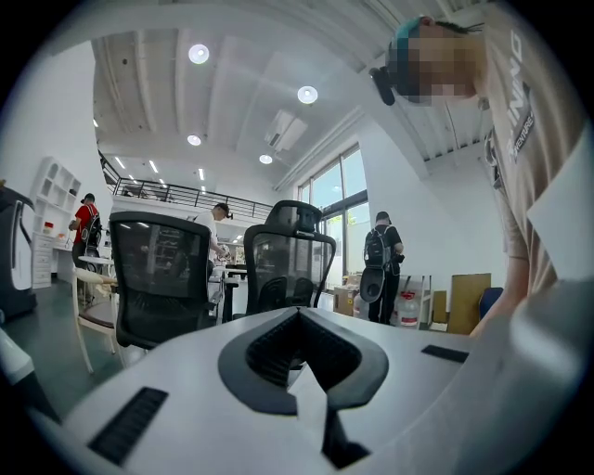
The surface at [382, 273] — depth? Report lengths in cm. It's about 150.8 centimetres away.
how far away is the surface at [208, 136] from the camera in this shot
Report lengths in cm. Somewhere near 428.3 centimetres.
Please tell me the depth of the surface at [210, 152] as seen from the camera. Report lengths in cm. 467.8 centimetres or so.
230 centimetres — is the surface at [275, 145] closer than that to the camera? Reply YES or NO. NO
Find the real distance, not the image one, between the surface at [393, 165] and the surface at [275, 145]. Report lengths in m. About 3.921 metres.
